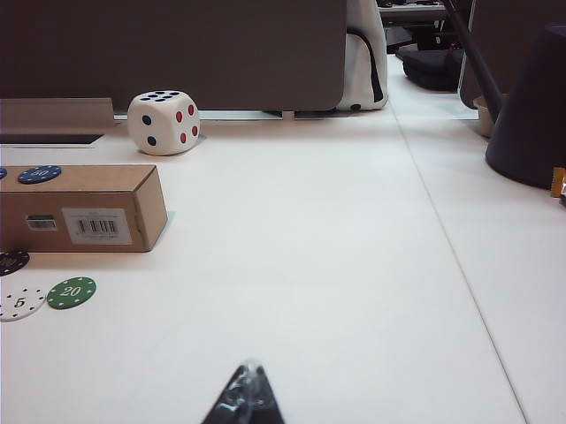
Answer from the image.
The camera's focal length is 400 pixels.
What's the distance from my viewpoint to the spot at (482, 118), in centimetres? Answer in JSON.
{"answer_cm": 65.4}
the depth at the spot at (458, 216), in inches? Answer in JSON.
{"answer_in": 17.3}
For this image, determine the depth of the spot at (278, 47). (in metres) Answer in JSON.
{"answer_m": 0.684}
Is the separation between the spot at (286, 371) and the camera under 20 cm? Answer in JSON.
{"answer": false}
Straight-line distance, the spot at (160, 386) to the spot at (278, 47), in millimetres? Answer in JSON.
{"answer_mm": 578}
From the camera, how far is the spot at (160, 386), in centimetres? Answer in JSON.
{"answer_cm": 26.5}
